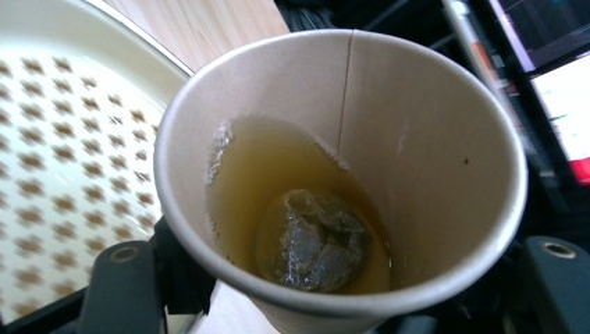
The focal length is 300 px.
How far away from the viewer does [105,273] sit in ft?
0.199

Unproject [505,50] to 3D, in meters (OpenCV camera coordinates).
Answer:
(1.129, -0.623, 1.593)

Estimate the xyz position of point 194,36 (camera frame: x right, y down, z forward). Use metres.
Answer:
(-0.112, -0.147, 0.338)

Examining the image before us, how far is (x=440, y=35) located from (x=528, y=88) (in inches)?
22.26

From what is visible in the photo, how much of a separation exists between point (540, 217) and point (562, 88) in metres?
1.010

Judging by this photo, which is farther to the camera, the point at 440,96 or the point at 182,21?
the point at 182,21

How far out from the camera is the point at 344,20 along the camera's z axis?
2.169 m

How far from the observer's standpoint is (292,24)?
1759mm

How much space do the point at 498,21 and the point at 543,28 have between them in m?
0.741

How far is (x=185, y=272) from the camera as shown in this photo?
7.1 cm

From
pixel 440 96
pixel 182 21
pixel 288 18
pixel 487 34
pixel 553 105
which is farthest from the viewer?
pixel 553 105

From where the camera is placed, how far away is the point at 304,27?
6.006 ft

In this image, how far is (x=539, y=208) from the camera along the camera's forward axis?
1.375 meters

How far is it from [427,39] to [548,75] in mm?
797

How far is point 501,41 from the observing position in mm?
1578

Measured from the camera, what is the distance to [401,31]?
1.939 metres

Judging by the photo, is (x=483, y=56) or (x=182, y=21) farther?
(x=483, y=56)
